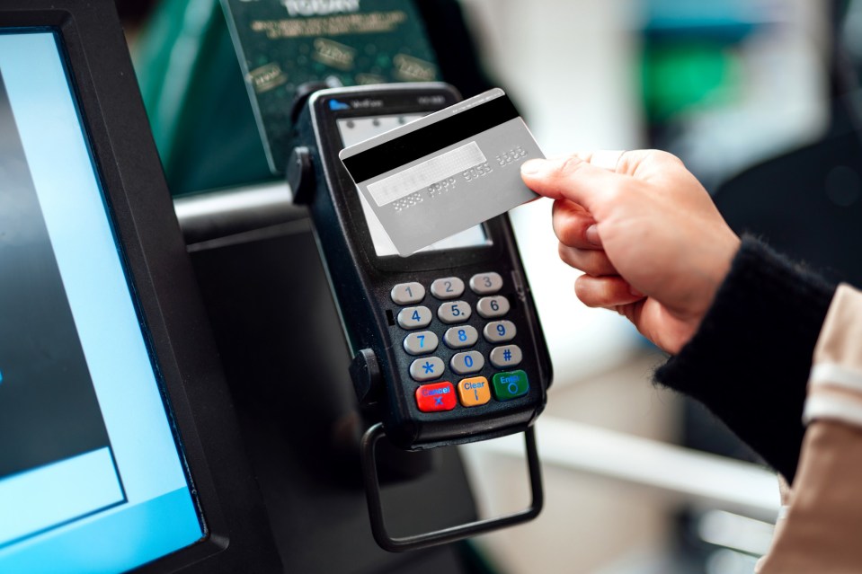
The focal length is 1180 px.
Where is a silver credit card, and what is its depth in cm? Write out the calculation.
Location: (444, 171)
Edge pixels: (368, 201), (530, 135)
Size in the image = √((530 − 368)² + (201 − 135)²) = 175 px
True size ≈ 8.7 cm
Depth = focal length × true size ÷ size in the image = 1180 × 8.7 ÷ 175 = 58.7 cm
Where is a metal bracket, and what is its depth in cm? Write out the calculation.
Location: (452, 530)
Edge pixels: (368, 501), (544, 501)
Size in the image = 544 − 368 = 176 px
True size ≈ 8.9 cm
Depth = focal length × true size ÷ size in the image = 1180 × 8.9 ÷ 176 = 59.7 cm
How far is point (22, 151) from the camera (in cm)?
51.5
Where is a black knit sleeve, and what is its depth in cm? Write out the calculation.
Location: (756, 352)
Edge pixels: (747, 442), (767, 246)
Size in the image = √((767 − 747)² + (442 − 246)²) = 197 px
True size ≈ 9.2 cm
Depth = focal length × true size ÷ size in the image = 1180 × 9.2 ÷ 197 = 55.1 cm
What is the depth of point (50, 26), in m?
0.535
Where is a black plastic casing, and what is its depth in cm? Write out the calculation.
Location: (380, 277)
Edge pixels: (326, 91), (483, 438)
Size in the image = √((483 − 326)² + (438 − 91)²) = 381 px
True size ≈ 19.1 cm
Depth = focal length × true size ÷ size in the image = 1180 × 19.1 ÷ 381 = 59.2 cm
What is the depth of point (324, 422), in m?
0.655
